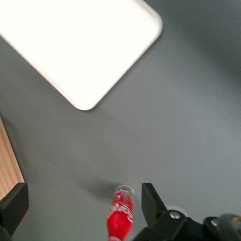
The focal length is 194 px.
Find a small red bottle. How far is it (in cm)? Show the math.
Pixel: (121, 215)
Opposite edges: (108, 212), (132, 213)
Span in the image = sqrt((132 - 108)^2 + (213 - 212)^2) = 24 px
Physical span ≈ 5.1 cm
Distance from the camera = focal length * physical span / span in the image = 194 * 5.1 / 24 = 41.2 cm
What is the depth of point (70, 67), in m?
0.470
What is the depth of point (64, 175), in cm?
53.3
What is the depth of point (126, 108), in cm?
45.9
